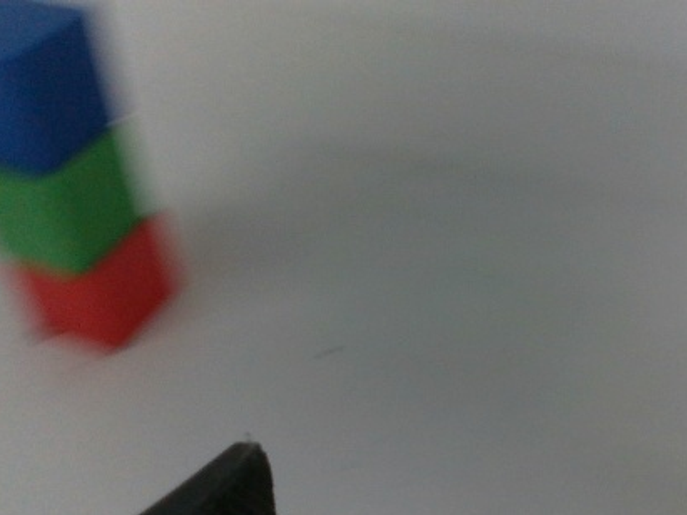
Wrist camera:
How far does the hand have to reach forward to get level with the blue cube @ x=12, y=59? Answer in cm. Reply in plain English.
About 18.6 cm, forward only.
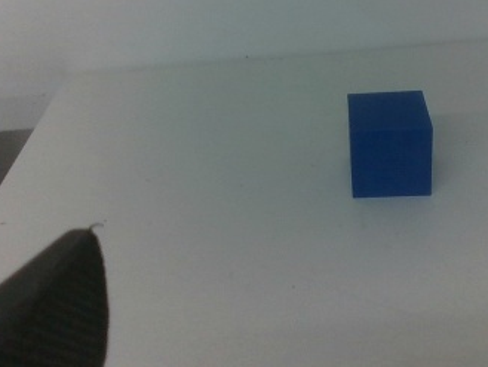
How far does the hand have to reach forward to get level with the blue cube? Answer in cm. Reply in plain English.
About 27.0 cm, forward only.
